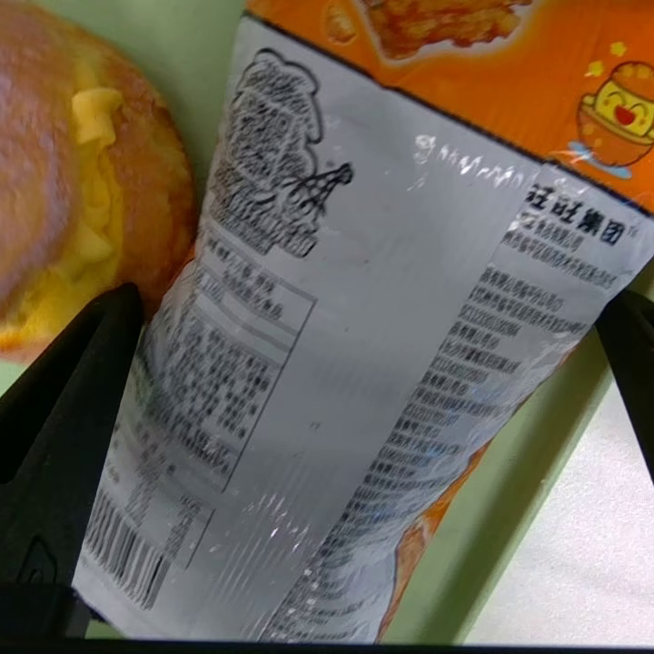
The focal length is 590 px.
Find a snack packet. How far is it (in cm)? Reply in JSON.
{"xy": [476, 143], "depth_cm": 8.1}
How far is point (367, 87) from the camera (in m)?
0.081
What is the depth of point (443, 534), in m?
0.162
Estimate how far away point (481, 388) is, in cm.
9.5
